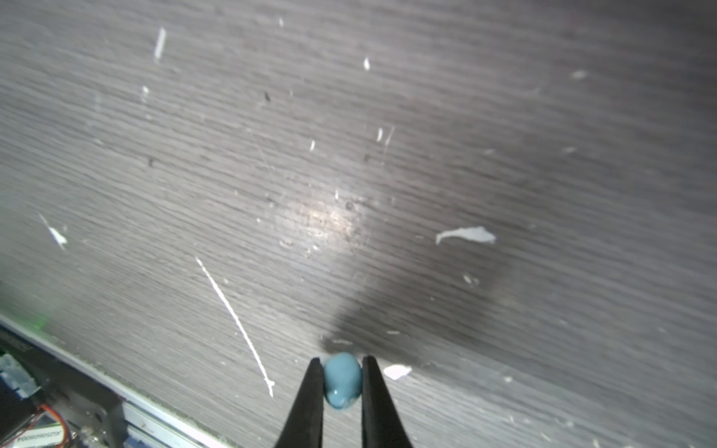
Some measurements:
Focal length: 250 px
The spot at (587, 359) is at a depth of 7.9 cm.
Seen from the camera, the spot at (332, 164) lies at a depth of 8.0 cm.
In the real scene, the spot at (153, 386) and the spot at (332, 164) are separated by 19.4 cm, point to point.
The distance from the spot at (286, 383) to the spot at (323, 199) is 9.6 cm.
